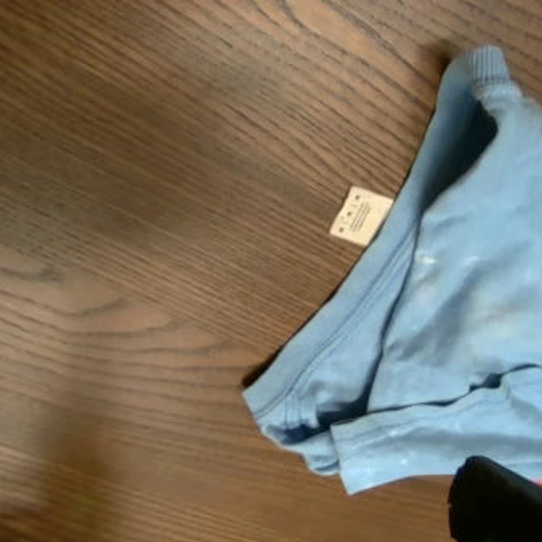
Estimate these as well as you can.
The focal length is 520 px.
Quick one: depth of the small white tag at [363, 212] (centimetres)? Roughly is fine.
The small white tag at [363, 212] sits about 26 cm away.

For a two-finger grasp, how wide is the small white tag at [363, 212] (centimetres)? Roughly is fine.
Looks like 2 cm.

